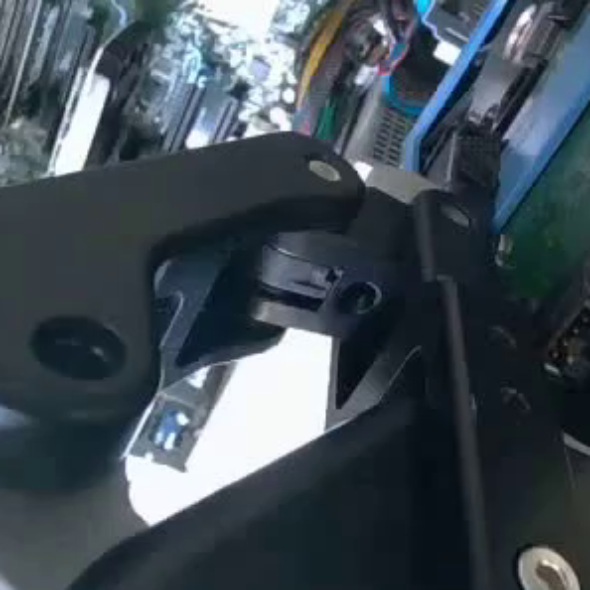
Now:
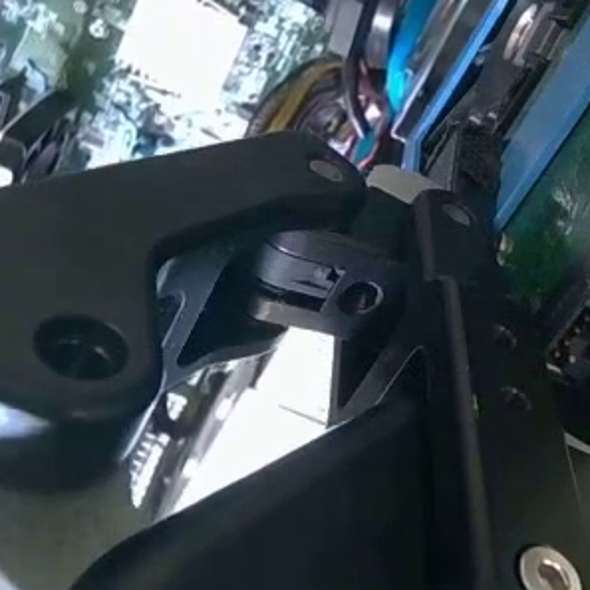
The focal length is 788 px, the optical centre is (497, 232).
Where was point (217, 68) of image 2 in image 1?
[268, 3]
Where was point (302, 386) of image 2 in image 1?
hidden
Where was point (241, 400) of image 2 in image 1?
hidden
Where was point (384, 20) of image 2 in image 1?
out of view
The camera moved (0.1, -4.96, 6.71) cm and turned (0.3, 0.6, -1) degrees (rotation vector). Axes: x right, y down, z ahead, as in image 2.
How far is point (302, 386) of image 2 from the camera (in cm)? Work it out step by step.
In image 1: hidden, so can't triangulate
Depth: about 26.3 cm
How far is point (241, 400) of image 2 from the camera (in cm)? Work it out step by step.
In image 1: hidden, so can't triangulate
Depth: about 26.7 cm
